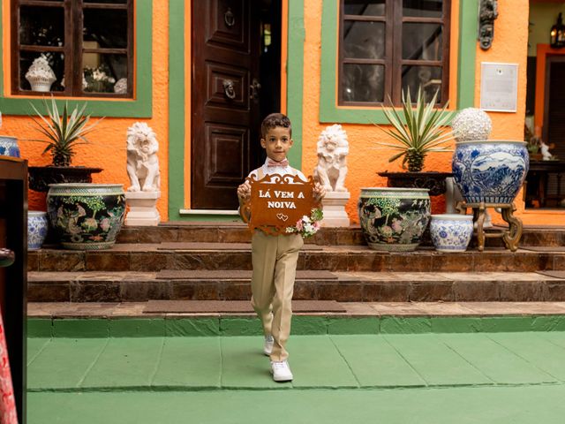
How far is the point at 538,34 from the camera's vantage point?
9.36m

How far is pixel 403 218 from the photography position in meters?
5.13

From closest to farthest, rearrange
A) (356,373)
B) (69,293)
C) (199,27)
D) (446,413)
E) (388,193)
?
(446,413) < (356,373) < (69,293) < (388,193) < (199,27)

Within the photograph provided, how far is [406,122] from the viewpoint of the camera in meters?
5.98

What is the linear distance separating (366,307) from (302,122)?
2537 millimetres

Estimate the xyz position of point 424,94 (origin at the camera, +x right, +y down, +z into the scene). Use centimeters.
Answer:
(144, -120, 596)

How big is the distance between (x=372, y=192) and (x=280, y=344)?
243 cm

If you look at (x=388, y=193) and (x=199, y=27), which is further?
(x=199, y=27)

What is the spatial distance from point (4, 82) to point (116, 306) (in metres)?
3.09

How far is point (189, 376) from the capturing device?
3123 millimetres

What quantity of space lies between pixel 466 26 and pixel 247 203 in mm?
4227

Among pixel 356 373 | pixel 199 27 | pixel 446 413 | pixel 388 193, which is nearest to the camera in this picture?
pixel 446 413

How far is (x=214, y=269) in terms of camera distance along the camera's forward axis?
16.0ft

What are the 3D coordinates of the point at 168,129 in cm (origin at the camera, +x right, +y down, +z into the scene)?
(-119, -86, 609)

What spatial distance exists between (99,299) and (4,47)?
316cm

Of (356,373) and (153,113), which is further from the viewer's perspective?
(153,113)

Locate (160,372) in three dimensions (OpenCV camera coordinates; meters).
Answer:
(-0.66, 0.87, 3.18)

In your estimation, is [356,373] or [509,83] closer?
[356,373]

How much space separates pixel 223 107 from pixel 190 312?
3.23 meters

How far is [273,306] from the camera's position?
3.24m

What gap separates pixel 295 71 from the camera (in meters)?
6.14

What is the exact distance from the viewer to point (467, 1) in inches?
247

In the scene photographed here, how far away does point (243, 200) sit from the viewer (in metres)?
3.22
